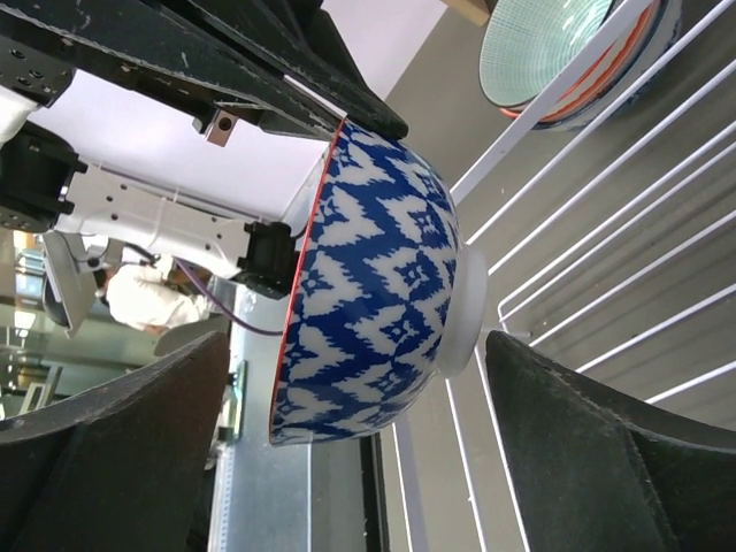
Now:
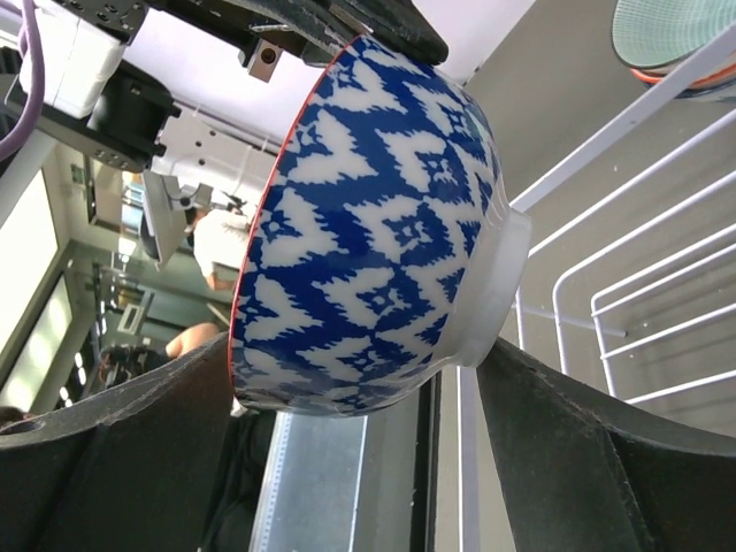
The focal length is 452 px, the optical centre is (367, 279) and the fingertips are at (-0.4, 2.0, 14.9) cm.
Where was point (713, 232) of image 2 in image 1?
[583, 236]
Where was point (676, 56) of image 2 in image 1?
[531, 96]
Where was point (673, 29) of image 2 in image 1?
[526, 74]
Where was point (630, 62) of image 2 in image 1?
[496, 102]
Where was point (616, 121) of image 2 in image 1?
[490, 152]
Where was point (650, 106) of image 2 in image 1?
[513, 138]
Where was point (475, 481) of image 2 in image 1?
[418, 496]
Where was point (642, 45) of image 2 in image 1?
[504, 88]
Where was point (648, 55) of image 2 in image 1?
[509, 96]
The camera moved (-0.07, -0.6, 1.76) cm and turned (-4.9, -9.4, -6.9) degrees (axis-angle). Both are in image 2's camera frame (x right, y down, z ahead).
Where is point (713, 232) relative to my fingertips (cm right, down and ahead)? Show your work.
In image 1: (583, 236)
Lens distortion: small, but the point shifts too little to triangulate reliably
Estimated depth ≈ 25.6 cm
Right of the camera ≈ 19.9 cm
Down from the camera ≈ -2.7 cm
Offset = (right, down, depth) - fingertips = (19.9, -2.7, 25.6) - (-0.4, 2.0, 14.9) = (20.3, -4.7, 10.7) cm
Would closing now pinch that exact spot? no
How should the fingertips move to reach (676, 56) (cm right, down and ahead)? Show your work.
In image 1: (531, 96)
Lens distortion: small, but the point shifts too little to triangulate reliably
Estimated depth ≈ 24.2 cm
Right of the camera ≈ 16.8 cm
Down from the camera ≈ -12.1 cm
Offset = (right, down, depth) - fingertips = (16.8, -12.1, 24.2) - (-0.4, 2.0, 14.9) = (17.2, -14.1, 9.3) cm
Would closing now pinch that exact spot? no
